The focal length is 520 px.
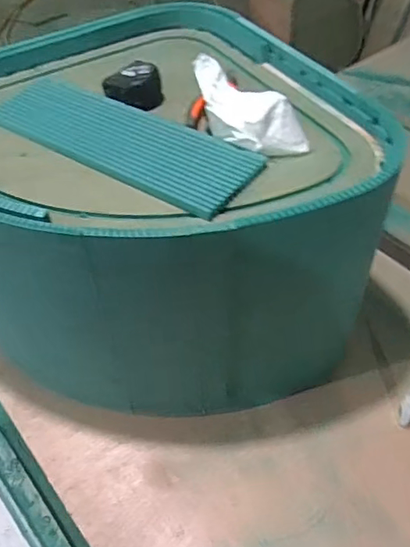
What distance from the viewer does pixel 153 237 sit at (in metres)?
0.562

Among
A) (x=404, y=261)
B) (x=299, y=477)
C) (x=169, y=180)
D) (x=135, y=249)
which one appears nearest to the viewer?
(x=135, y=249)

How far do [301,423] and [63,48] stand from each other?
0.740m

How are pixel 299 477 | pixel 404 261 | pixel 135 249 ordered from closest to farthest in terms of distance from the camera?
pixel 135 249 → pixel 299 477 → pixel 404 261

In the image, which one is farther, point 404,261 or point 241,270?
point 404,261

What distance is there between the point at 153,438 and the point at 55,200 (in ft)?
1.334

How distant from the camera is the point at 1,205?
1.936 ft

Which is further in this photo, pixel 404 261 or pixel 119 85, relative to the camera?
pixel 404 261

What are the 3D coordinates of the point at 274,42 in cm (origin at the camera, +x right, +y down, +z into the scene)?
(10.8, -35.6, 84.4)

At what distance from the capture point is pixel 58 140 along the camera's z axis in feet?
2.374

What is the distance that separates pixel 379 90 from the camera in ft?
5.186

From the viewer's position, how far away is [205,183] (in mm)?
627

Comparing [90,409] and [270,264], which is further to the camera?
[90,409]

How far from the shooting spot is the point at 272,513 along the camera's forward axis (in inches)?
28.22

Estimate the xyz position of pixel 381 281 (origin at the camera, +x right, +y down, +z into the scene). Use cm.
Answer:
(34.4, 1.8, 101.4)

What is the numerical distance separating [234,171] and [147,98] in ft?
0.712

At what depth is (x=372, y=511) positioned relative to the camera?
2.324 ft

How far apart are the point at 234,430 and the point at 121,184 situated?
42.5 cm

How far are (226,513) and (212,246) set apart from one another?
40.7 cm

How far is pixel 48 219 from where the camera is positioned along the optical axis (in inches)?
22.90

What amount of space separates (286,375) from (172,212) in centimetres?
33.6

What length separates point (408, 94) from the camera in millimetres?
1523

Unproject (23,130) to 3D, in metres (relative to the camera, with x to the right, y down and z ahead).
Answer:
(-0.255, -0.198, 0.742)
